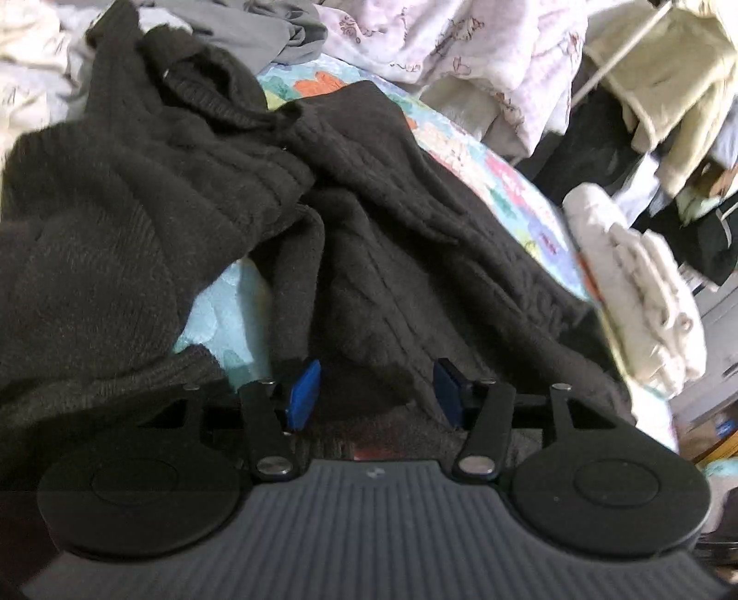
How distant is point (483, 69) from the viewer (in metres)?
0.55

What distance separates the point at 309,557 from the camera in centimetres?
4.0

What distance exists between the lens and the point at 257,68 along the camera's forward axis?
0.32 metres

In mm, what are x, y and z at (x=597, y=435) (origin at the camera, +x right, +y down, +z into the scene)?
(52, 34, 62)

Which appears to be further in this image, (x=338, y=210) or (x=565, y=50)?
(x=565, y=50)

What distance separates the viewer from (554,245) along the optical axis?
553mm

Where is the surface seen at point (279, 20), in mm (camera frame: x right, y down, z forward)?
(-132, -380, 370)

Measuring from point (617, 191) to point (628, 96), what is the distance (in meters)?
0.38

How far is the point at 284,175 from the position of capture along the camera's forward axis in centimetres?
17.9

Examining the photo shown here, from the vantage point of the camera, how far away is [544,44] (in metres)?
0.62

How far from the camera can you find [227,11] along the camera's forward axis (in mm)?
310

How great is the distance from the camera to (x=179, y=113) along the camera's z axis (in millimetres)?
173

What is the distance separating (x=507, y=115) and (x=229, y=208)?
81.8 centimetres

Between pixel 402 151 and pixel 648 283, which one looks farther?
pixel 648 283

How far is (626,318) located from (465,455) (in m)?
0.60

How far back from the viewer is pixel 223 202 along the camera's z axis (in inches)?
5.73

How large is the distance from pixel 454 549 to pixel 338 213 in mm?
178

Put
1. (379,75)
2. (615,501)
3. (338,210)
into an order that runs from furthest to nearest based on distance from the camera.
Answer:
(379,75), (338,210), (615,501)

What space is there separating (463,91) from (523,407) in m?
0.90

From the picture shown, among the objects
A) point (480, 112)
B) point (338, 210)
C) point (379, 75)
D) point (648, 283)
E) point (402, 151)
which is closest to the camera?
point (338, 210)

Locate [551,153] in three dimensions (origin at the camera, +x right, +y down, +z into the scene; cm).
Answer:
(57.5, -43.0, 94.6)

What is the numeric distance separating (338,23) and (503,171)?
0.42 meters
